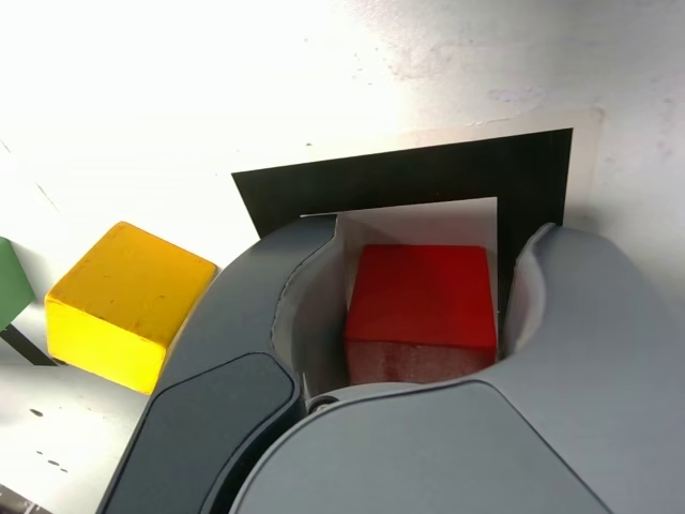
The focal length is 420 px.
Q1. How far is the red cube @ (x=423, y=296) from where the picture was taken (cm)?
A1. The camera is 12.1 cm from the red cube @ (x=423, y=296).

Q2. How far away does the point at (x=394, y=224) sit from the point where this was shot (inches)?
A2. It's 5.3 in away.

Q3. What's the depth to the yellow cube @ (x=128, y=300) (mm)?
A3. The camera is 138 mm from the yellow cube @ (x=128, y=300).

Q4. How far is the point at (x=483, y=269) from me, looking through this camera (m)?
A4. It's 0.126 m away.

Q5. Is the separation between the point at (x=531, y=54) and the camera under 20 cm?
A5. yes

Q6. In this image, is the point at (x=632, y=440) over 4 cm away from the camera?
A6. yes

